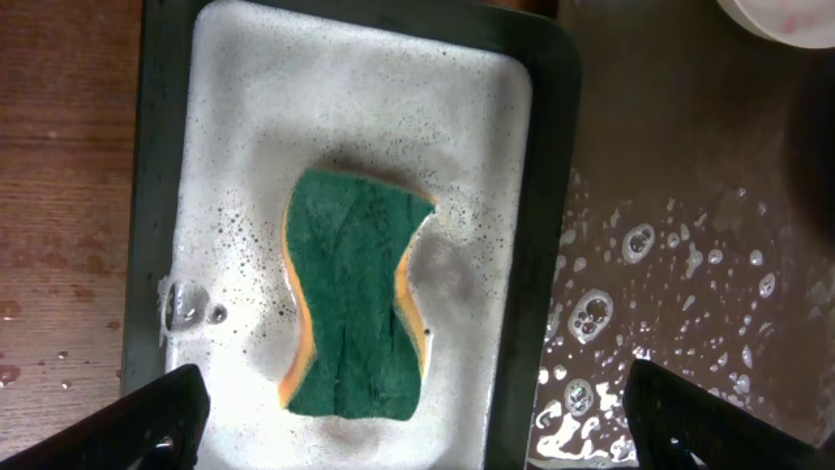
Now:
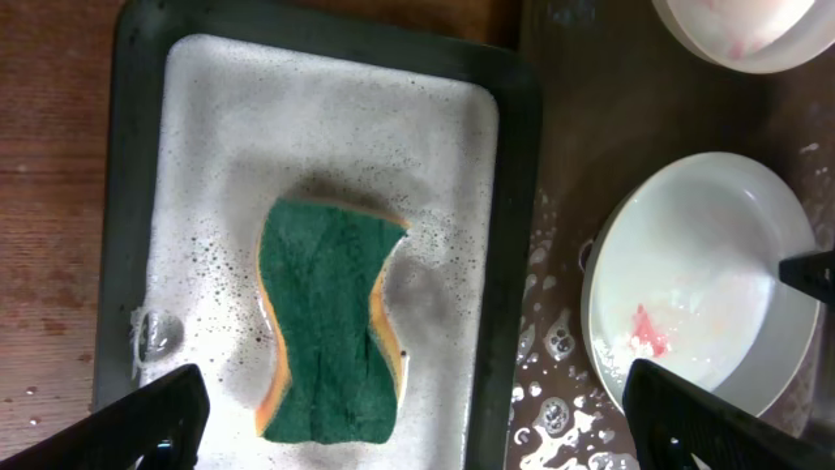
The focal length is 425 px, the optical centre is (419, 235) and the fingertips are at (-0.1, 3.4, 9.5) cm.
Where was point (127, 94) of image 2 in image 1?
[155, 60]
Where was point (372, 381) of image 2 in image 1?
[396, 358]
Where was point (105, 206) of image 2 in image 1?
[133, 175]
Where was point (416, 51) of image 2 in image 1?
[449, 19]
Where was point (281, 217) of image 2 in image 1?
[308, 188]
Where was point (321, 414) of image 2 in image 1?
[345, 389]
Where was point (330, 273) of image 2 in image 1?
[357, 247]
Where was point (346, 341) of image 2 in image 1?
[371, 317]
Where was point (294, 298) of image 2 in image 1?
[320, 271]
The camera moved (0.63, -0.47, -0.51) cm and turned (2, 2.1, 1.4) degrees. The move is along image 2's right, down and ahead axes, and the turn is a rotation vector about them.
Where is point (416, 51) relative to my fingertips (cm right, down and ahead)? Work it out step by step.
In image 1: (449, 19)
Lens distortion: small
With the camera's turn undone = (449, 19) rotated by (-2, -2.1, -1.4) degrees = (428, 37)
Disparity in y = 37 − 51 = -14 px
Pixels from centre = 37 − 235 = -198 px
Depth = (focal length × move down − pixels from centre × move ahead) / disparity = (425 × (-0.47) − (-198) × (-0.51)) / (-14) = (-199.75 − 100.98) / (-14) = -300.73 / (-14) = 21.5 cm
Right of the camera = (x − centre x) × depth / focal length = (416 − 419) × 21.5 / 425 = -0.2 cm
Down from the camera = (y − centre y) × depth / focal length = (51 − 235) × 21.5 / 425 = -9.3 cm
Offset = (right, down, depth) − fingertips = (-0.2, -9.3, 21.5) − (-0.1, 3.4, 9.5) = (-0.1, -12.7, 12.0) cm
If I closed now, would that point be between the fingertips? no
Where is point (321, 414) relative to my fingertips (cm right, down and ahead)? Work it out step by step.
In image 1: (345, 389)
Lens distortion: small
With the camera's turn undone = (345, 389) rotated by (-2, -2.1, -1.4) degrees = (332, 409)
Disparity in x = 332 − 321 = 11 px
Pixels from centre = 332 − 419 = -87 px
Depth = (focal length × move right − pixels from centre × move ahead) / disparity = (425 × 0.63 − (-87) × (-0.51)) / 11 = (267.75 − 44.37) / 11 = 223.38 / 11 = 20.3 cm
Right of the camera = (x − centre x) × depth / focal length = (321 − 419) × 20.3 / 425 = -4.7 cm
Down from the camera = (y − centre y) × depth / focal length = (414 − 235) × 20.3 / 425 = 8.5 cm
Offset = (right, down, depth) − fingertips = (-4.7, 8.5, 20.3) − (-0.1, 3.4, 9.5) = (-4.6, 5.1, 10.8) cm
If I closed now, would that point be between the fingertips? no
